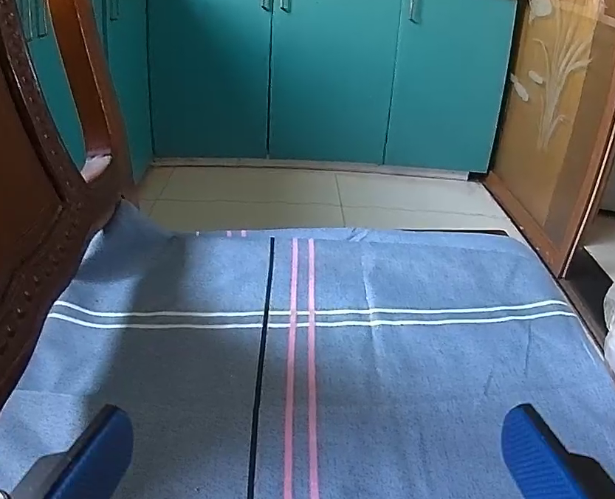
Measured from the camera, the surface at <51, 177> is 27.1 cm away.
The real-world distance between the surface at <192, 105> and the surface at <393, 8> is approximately 76.0 cm.
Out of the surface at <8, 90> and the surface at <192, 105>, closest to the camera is the surface at <8, 90>.
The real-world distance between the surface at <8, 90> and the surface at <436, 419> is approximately 33.7 cm.
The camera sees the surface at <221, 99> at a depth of 149.6 cm.
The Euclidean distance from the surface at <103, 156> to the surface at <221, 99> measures 122.1 cm.
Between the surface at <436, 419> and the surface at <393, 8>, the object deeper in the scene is the surface at <393, 8>.
